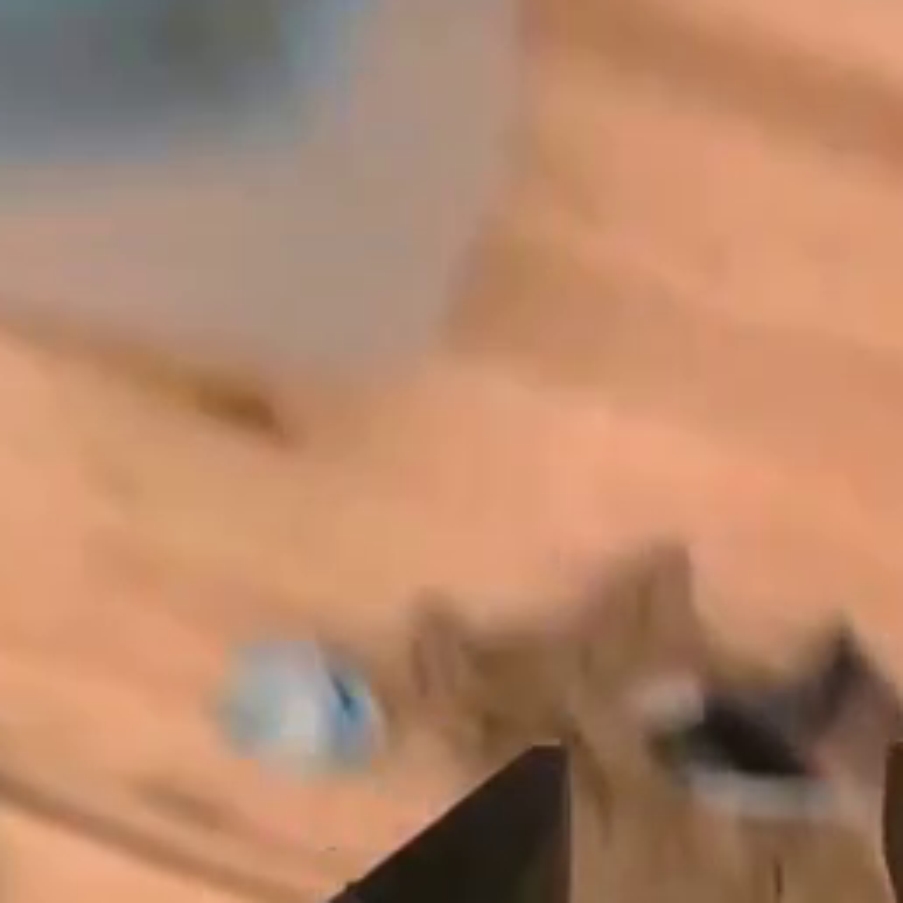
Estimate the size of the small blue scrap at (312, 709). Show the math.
Actual size ≈ 5.0 cm
Endpoints: (228, 676), (378, 736)
Size in the image = √((378 − 228)² + (736 − 676)²) = 162 px
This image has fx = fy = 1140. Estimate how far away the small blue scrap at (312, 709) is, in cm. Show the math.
Distance = focal length × actual size ÷ size in the image = 1140 × 5.0 ÷ 162 = 35.2 cm
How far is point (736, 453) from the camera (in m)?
0.34
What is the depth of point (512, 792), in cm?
9.4
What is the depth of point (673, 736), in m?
0.34
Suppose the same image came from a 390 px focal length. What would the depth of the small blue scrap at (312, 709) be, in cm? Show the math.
Distance = focal length × actual size ÷ size in the image = 390 × 5.0 ÷ 162 = 12.0 cm
